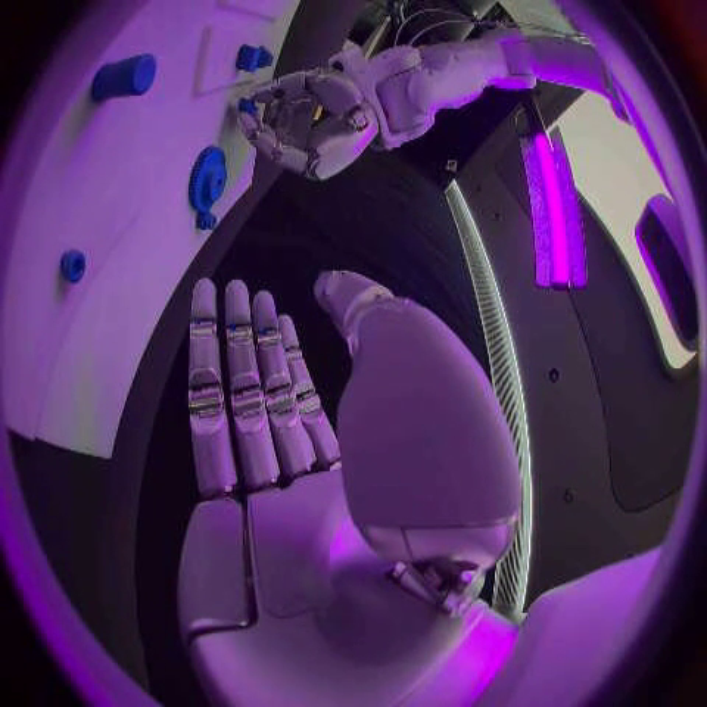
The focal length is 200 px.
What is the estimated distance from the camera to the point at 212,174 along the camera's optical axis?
0.16 meters

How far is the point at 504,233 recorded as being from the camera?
136.8 centimetres

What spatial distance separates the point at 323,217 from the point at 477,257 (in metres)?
1.64

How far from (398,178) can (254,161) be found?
1755mm

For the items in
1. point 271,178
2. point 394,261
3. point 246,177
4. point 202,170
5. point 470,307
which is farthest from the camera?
point 470,307

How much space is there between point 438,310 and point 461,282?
60.8 cm

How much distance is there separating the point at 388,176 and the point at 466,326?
122.3 centimetres

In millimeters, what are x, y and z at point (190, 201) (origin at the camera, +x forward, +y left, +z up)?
(152, 174, 133)

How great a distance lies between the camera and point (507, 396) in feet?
4.08

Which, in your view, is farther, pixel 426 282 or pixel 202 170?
pixel 426 282

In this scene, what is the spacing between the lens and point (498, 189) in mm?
1389

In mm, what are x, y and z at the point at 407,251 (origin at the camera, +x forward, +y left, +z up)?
(1233, -393, 543)

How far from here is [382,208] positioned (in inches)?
48.78

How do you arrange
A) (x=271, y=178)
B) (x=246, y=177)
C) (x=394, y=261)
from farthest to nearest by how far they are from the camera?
(x=394, y=261) > (x=271, y=178) > (x=246, y=177)

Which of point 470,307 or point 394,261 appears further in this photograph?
point 470,307

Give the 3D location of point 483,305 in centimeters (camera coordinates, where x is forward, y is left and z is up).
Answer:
(158.4, -126.4, 34.8)

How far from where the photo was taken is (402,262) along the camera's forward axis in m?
1.17

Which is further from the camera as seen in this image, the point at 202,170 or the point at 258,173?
the point at 258,173

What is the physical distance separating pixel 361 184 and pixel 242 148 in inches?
49.13

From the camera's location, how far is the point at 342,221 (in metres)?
1.00

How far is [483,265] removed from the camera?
1.60m

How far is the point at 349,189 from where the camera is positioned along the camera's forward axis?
3.699 feet

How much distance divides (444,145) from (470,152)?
13.59 inches
